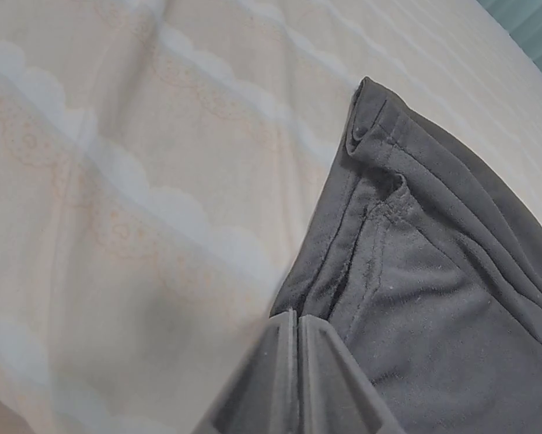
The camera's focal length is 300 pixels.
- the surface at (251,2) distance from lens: 18.2 centimetres.
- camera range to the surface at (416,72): 25.2 centimetres.
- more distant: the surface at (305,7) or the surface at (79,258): The surface at (305,7).
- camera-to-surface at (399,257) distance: 14.2 centimetres.
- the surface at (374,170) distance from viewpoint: 15.0 centimetres.
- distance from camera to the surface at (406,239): 14.8 centimetres.
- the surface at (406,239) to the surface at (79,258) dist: 14.5 centimetres.
